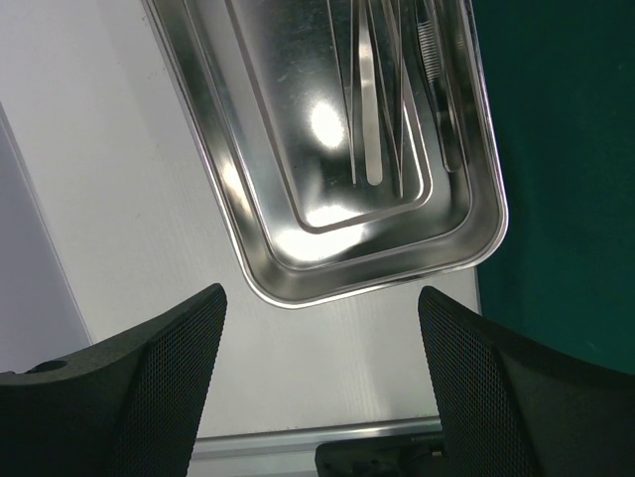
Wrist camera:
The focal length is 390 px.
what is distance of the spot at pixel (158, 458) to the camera 3.6 inches.
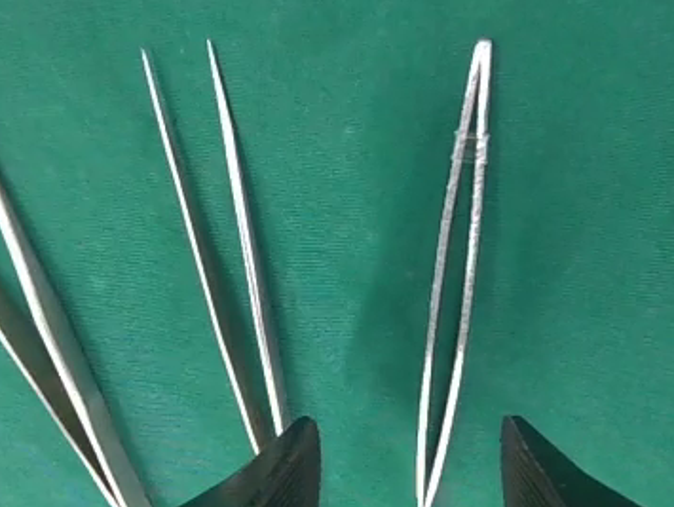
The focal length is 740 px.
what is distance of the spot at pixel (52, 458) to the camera 7.1 inches.
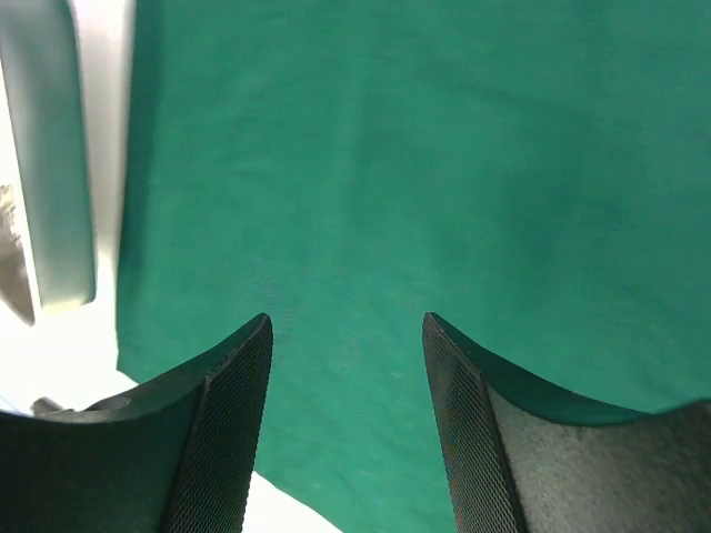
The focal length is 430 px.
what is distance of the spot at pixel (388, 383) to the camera 10.1 inches.
